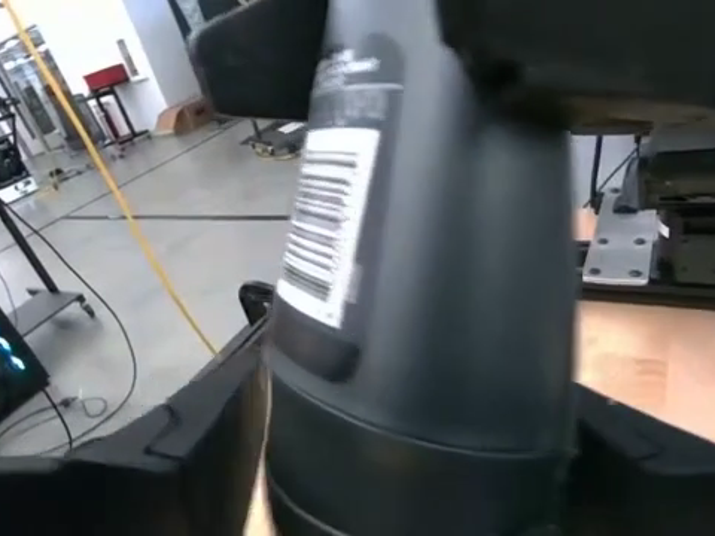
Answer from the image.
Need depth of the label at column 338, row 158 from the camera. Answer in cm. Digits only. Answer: 5.9
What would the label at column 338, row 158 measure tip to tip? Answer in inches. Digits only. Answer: 0.9
